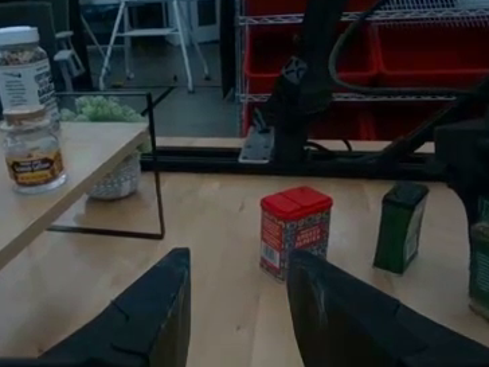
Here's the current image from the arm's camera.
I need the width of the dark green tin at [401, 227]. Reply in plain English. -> The dark green tin at [401, 227] has a width of 4.2 cm.
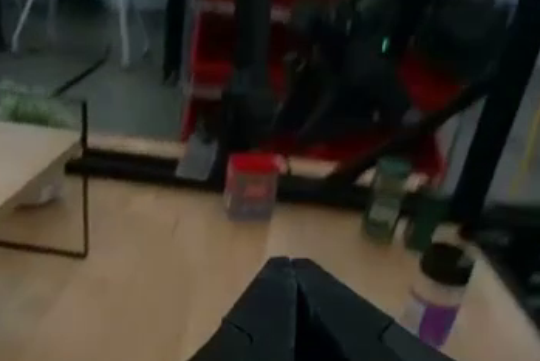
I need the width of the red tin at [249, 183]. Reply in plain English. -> The red tin at [249, 183] has a width of 7.0 cm.
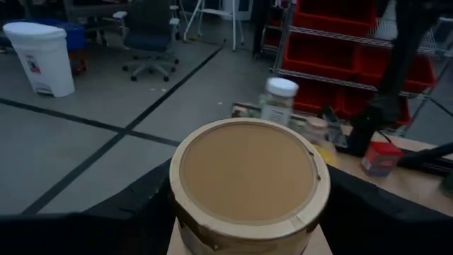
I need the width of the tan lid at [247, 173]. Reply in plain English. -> The tan lid at [247, 173] has a width of 5.5 cm.
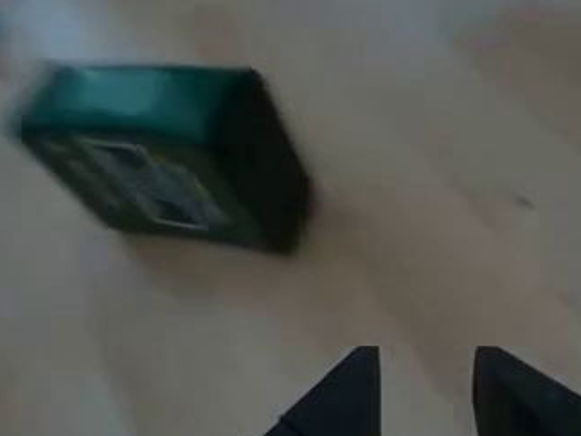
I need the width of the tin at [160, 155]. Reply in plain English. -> The tin at [160, 155] has a width of 8.9 cm.
